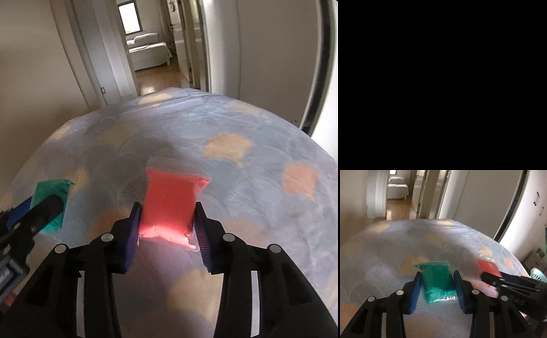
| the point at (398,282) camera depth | 15 cm |
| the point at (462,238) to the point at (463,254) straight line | 7 cm |
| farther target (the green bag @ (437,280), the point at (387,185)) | the point at (387,185) |
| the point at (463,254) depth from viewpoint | 24 cm |
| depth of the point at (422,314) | 13 cm |
